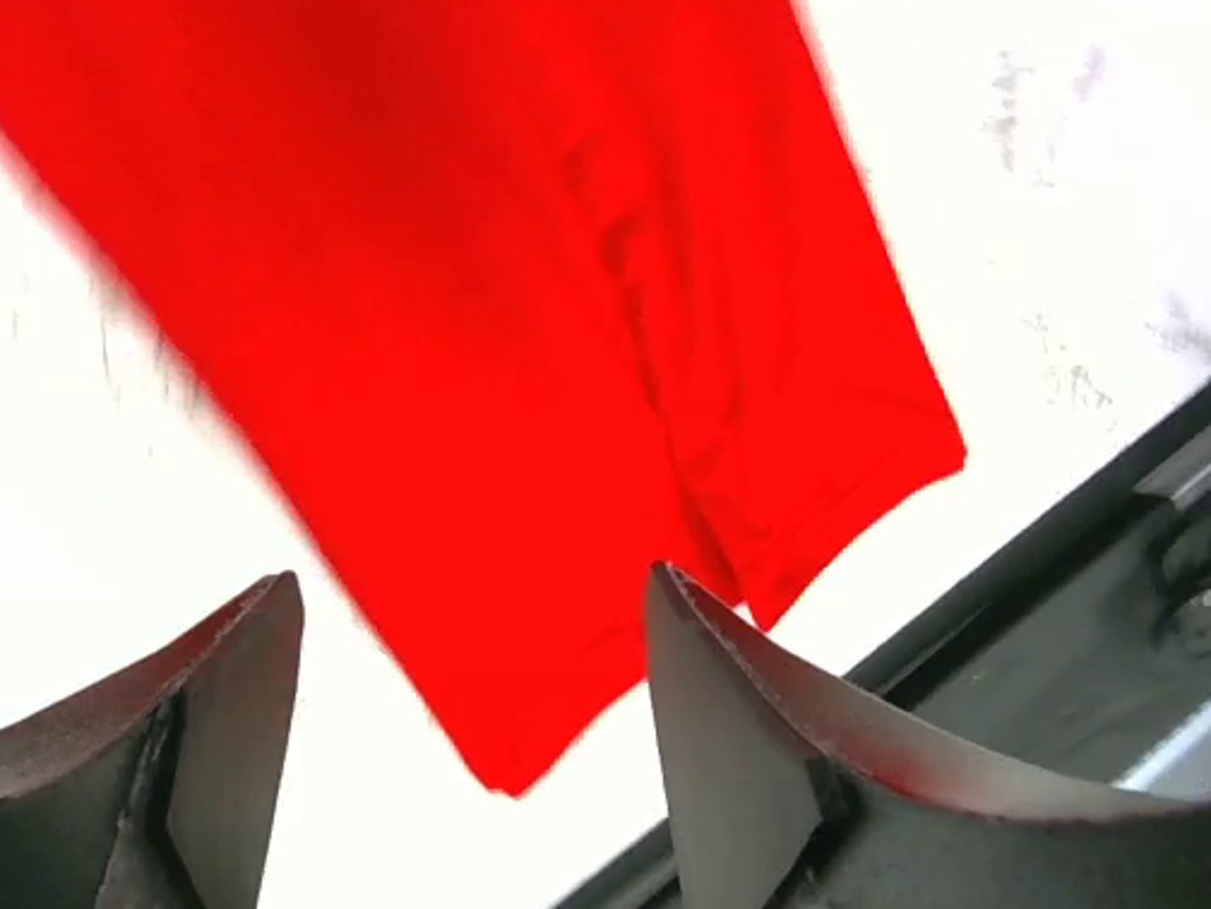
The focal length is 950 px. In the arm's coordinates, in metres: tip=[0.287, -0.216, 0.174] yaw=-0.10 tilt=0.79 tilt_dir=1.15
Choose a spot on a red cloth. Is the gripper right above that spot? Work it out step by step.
Red cloth: pixel (476, 183)
Where the gripper would land: (320, 466)
Error right in the picture ≈ 0.051 m
Error up in the picture ≈ 0.090 m
Picture right, in the arm's axes = (cos(yaw), sin(yaw)) = (cos(-0.10), sin(-0.10)) = (0.995, -0.100)
Picture up, in the arm's axes = (-sin(yaw), cos(yaw)) = (0.100, 0.995)
Move = error right × picture right + error up × picture up = 0.051 × (0.995, -0.100) + 0.090 × (0.100, 0.995) = (0.060, 0.084) m
Target = tip + move = (0.287, -0.216) + (0.060, 0.084) = (0.347, -0.132) m
Distance to move = √(0.060² + 0.084²) = 0.103 m
Lined up (within 0.02 m)? 0.103 ≥ 0.02, so no
